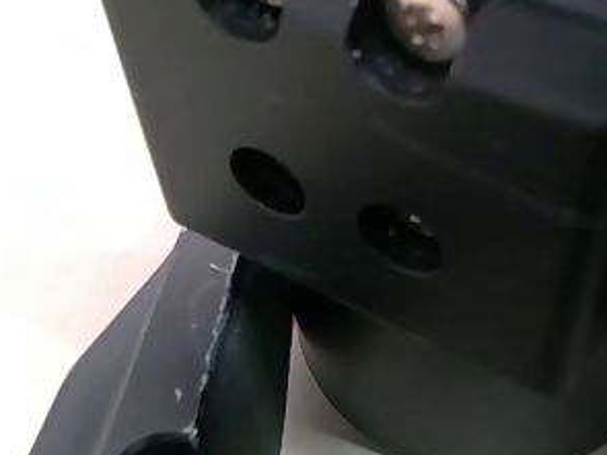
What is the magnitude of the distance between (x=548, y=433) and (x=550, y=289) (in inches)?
1.29

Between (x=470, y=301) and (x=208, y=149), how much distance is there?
2.0 cm

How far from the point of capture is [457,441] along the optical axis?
80 millimetres

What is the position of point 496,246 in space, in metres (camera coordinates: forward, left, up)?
(0.048, -0.012, -0.001)

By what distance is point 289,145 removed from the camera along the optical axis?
52 mm

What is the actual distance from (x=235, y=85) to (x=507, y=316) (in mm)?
22

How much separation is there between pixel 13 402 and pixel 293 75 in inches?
2.69

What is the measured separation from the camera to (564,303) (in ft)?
0.160

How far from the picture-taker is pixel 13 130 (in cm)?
12.8

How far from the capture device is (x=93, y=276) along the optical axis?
0.111 m

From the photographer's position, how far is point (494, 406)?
72 mm

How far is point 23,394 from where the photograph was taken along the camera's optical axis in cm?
10.2

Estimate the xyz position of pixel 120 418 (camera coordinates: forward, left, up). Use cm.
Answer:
(6.3, 1.3, -1.4)

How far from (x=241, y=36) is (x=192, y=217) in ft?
0.053

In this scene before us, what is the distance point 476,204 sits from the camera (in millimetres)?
47

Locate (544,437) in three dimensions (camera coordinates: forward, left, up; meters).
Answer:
(0.077, -0.023, -0.020)

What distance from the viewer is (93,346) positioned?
7.0 cm
